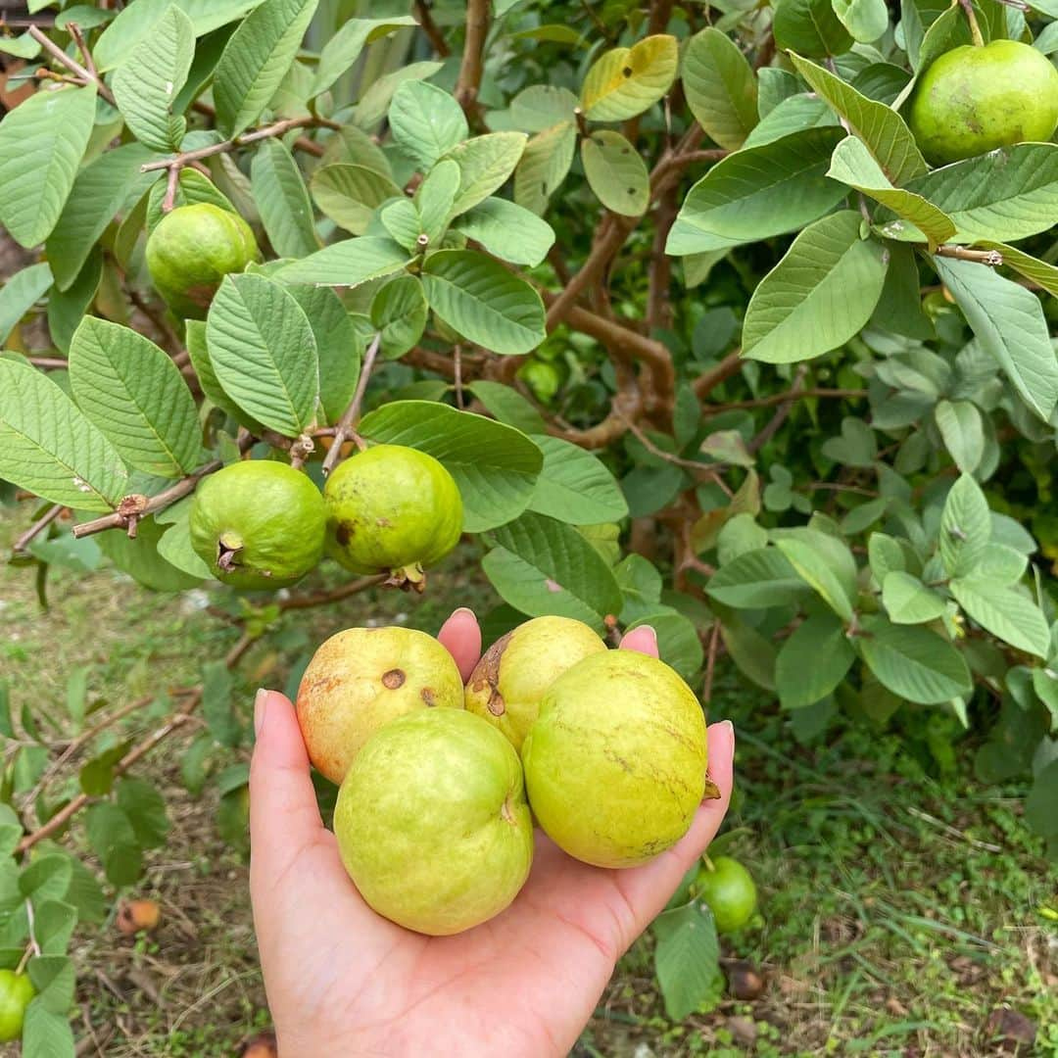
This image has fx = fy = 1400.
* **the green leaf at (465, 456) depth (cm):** 44.6
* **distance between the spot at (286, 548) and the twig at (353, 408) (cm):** 6.5
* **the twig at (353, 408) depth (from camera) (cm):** 44.5
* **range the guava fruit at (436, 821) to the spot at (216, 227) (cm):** 19.5
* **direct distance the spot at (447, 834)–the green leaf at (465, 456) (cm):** 12.0
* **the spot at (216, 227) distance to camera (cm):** 43.6
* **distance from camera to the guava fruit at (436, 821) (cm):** 39.6
